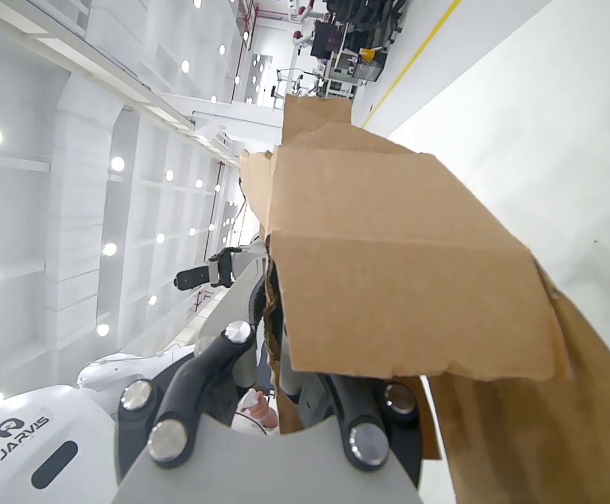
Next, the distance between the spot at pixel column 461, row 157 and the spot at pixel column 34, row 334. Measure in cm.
My estimate is 521.7 cm.

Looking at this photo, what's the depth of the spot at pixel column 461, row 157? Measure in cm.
Looks like 34.9 cm.

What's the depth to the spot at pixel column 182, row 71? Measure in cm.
The depth is 460.8 cm.

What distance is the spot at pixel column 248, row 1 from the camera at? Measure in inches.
It's roughly 212.3 in from the lens.

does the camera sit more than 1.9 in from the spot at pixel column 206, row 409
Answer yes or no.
Yes.

